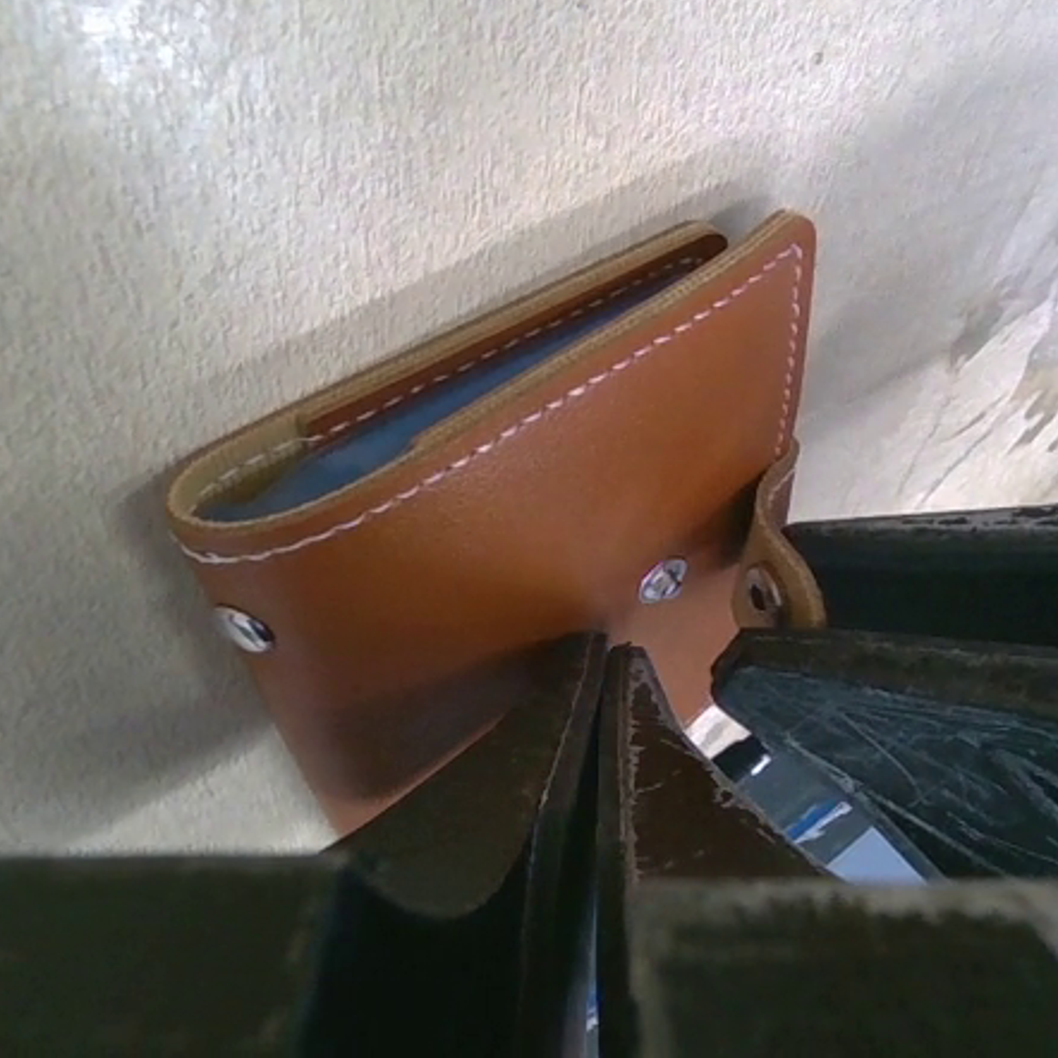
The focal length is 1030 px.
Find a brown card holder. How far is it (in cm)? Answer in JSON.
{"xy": [491, 501], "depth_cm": 11.0}
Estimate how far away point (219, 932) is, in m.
0.03
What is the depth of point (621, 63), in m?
0.11
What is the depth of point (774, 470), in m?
0.15
